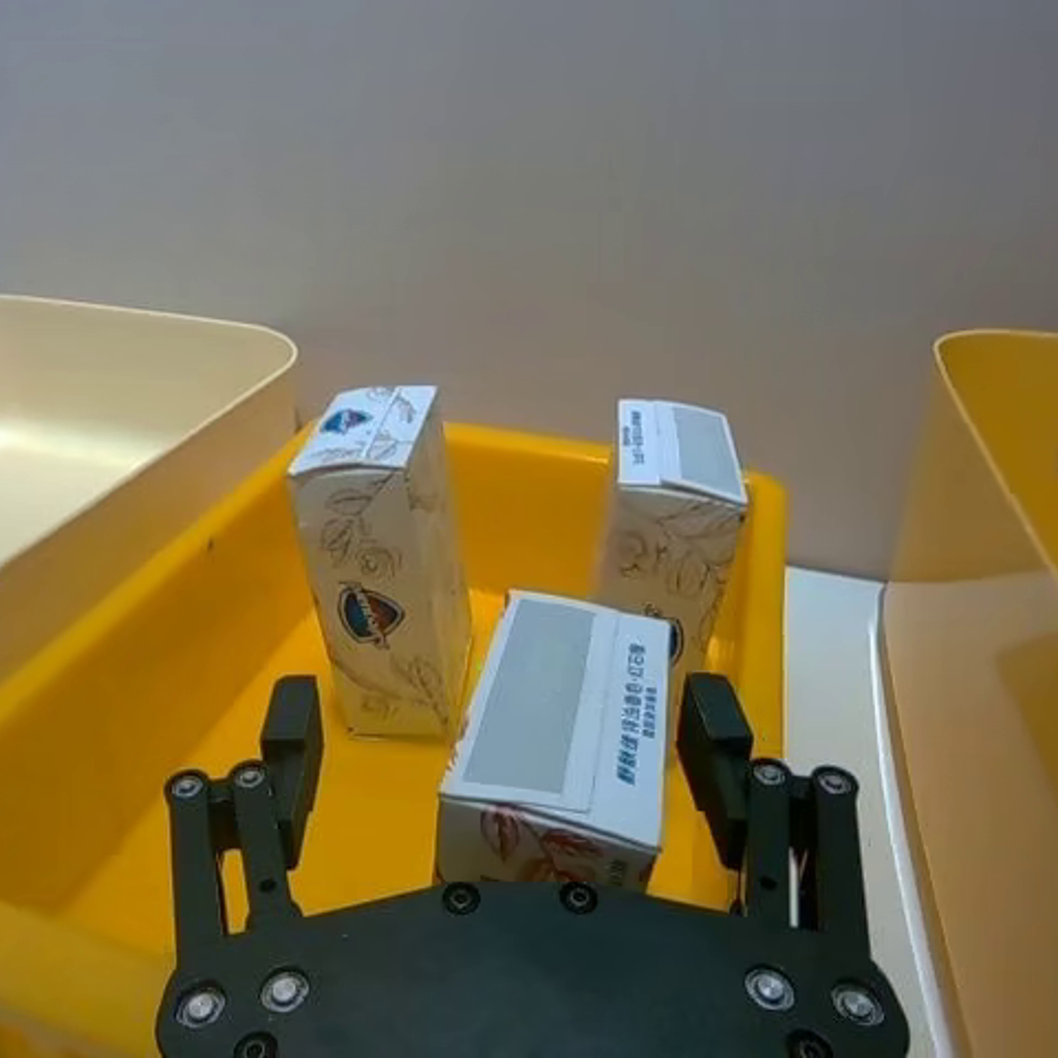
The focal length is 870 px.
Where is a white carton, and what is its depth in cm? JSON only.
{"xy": [369, 479], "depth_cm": 23.4}
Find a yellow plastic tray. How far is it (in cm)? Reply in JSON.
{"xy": [1, 865], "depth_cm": 20.2}
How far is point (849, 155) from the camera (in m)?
0.310
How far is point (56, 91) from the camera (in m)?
0.404
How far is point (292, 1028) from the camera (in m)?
0.105
